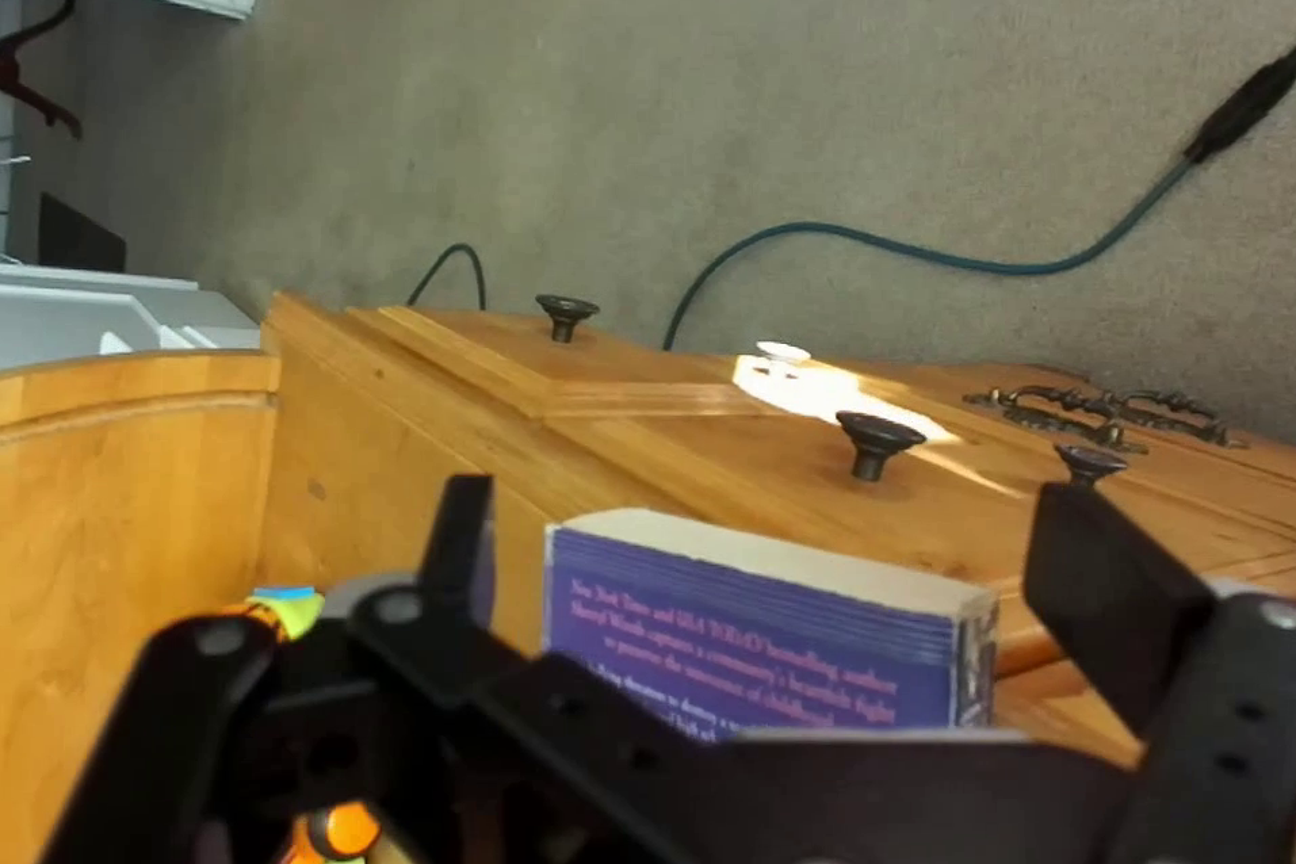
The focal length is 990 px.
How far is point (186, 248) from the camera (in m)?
3.206
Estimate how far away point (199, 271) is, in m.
3.093
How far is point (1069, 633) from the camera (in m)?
0.146
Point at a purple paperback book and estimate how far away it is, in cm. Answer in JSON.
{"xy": [740, 646], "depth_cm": 19.3}
